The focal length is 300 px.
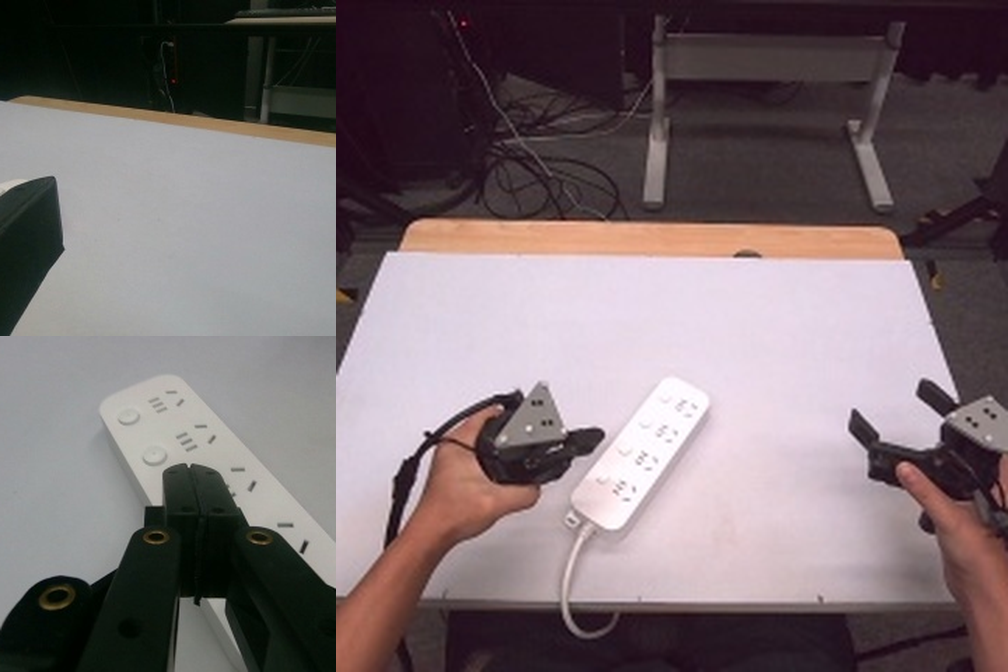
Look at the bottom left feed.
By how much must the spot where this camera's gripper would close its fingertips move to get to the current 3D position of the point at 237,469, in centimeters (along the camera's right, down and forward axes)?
(3.0, -2.6, 6.0)

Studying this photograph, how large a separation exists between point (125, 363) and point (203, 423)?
147 mm

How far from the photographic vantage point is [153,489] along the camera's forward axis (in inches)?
6.78

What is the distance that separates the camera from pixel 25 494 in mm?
220

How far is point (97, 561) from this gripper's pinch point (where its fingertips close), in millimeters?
94

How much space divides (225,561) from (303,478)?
5.46 inches

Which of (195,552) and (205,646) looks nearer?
(195,552)

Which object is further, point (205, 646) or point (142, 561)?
point (205, 646)

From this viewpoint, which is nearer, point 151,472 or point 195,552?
point 195,552

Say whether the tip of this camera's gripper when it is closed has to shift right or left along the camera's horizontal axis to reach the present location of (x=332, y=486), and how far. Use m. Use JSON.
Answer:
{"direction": "right", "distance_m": 0.096}

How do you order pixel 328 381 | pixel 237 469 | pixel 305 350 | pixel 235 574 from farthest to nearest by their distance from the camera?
pixel 305 350, pixel 328 381, pixel 237 469, pixel 235 574

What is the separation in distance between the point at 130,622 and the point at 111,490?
16.6cm

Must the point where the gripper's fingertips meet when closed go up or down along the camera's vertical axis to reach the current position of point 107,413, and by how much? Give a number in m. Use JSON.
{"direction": "up", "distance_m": 0.070}

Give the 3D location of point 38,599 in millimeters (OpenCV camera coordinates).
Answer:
(-26, 19, 60)

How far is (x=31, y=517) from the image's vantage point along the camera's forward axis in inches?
8.22

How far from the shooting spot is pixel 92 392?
0.906 feet

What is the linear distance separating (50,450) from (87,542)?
3.70 inches

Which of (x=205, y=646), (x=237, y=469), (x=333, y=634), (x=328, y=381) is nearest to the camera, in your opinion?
(x=333, y=634)

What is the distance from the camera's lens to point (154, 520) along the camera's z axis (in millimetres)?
95

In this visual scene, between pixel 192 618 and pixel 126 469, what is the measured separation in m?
0.10

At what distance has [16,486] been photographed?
0.23 meters

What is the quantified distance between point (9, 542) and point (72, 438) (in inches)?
3.77

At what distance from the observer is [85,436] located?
0.808 ft

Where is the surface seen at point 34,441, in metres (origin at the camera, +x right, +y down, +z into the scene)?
(-0.111, -0.052, 0.250)

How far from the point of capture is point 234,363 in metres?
0.28

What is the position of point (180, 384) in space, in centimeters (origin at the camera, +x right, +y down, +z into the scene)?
(0.9, -8.7, 21.9)

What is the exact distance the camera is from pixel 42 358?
31.7cm
